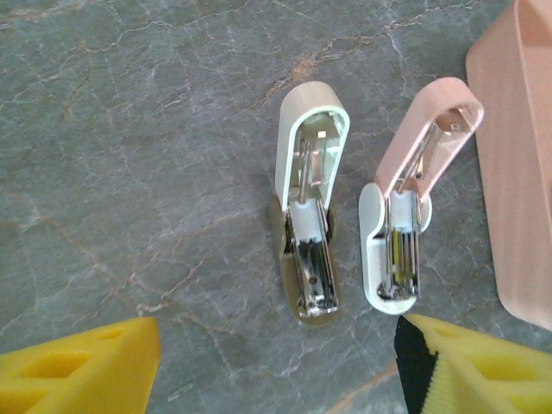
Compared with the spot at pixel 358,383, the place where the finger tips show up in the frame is higher.
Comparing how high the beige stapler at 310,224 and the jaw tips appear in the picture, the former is higher.
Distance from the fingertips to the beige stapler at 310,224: 71 mm.
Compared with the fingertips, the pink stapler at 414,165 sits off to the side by 62 mm right.
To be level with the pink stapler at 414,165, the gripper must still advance 78 mm.
